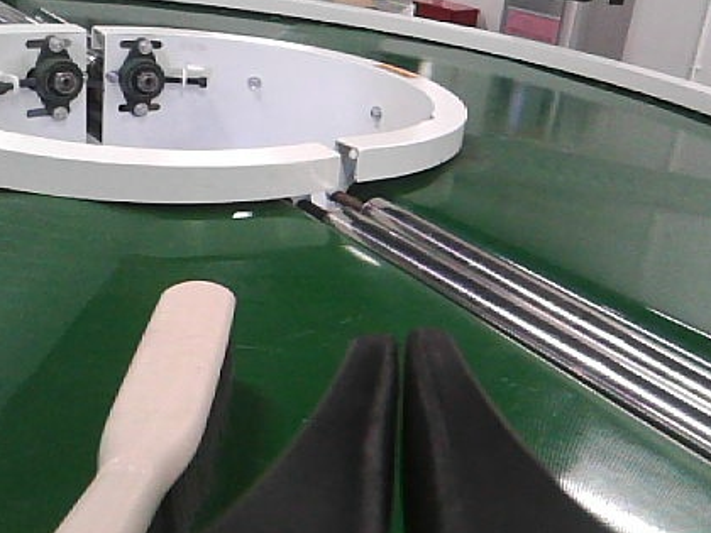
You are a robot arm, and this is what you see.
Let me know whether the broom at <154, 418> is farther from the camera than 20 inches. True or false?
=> False
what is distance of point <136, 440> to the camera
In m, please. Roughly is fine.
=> 0.32 meters
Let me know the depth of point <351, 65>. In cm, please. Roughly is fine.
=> 114 centimeters
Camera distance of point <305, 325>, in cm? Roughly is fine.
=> 53 centimeters
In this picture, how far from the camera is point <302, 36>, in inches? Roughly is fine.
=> 60 inches
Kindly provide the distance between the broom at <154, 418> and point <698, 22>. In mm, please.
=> 3858 millimeters
